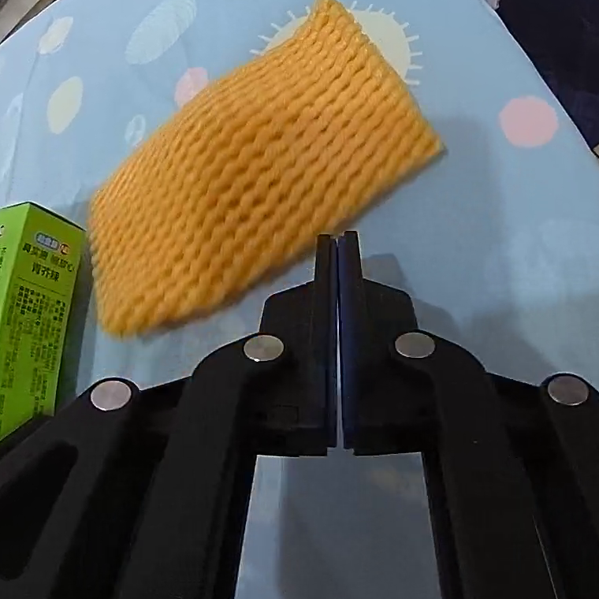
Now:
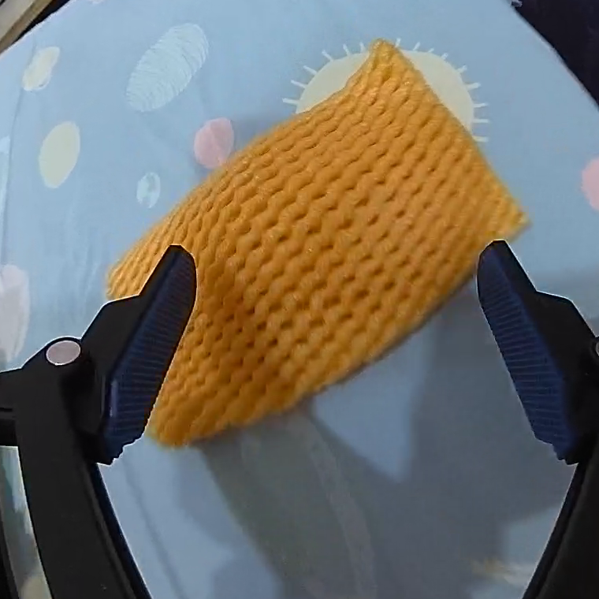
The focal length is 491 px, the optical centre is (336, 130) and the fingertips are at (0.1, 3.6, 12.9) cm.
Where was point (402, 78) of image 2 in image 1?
[337, 23]
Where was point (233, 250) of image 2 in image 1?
[188, 166]
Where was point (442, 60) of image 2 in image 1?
[389, 17]
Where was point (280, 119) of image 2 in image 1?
[242, 63]
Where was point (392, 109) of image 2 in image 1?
[332, 52]
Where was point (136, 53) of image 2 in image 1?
[137, 19]
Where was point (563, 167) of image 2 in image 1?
[485, 107]
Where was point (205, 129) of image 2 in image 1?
[185, 77]
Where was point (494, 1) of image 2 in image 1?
out of view
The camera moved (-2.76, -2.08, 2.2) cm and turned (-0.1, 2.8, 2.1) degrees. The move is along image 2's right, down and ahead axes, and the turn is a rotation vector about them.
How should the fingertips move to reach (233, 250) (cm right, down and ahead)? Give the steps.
In image 1: (188, 166)
Lens distortion: small
Without the rotation = (188, 166) rotated by (0.1, -2.8, -2.1) degrees = (163, 172)
Shift in y = 172 - 250 = -78 px
Pixels from centre = 172 - 130 = 42 px
Depth = (focal length · move down - pixels from centre · move ahead) / shift = (491 · (-2.08) - 42 · 2.2) / (-78) = (-1021.28 - 92.4) / (-78) = -1113.68 / (-78) = 14.3 cm
Right of the camera ≈ -3.1 cm
Down from the camera ≈ 3.6 cm
Offset = (right, down, depth) - fingertips = (-3.1, 3.6, 14.3) - (0.1, 3.6, 12.9) = (-3.2, 0.0, 1.4) cm
Between the fingers? maybe
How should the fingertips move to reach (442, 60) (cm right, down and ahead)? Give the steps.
In image 1: (389, 17)
Lens distortion: small
Without the rotation = (389, 17) rotated by (0.1, -2.8, -2.1) degrees = (361, 15)
Shift in x = 361 - 442 = -81 px
Pixels from centre = 361 - 336 = 25 px
Depth = (focal length · move right - pixels from centre · move ahead) / shift = (491 · (-2.76) - 25 · 2.2) / (-81) = (-1355.16 - 55) / (-81) = -1410.16 / (-81) = 17.4 cm
Right of the camera ≈ 3.9 cm
Down from the camera ≈ -2.6 cm
Offset = (right, down, depth) - fingertips = (3.9, -2.6, 17.4) - (0.1, 3.6, 12.9) = (3.8, -6.2, 4.5) cm
Between the fingers? no
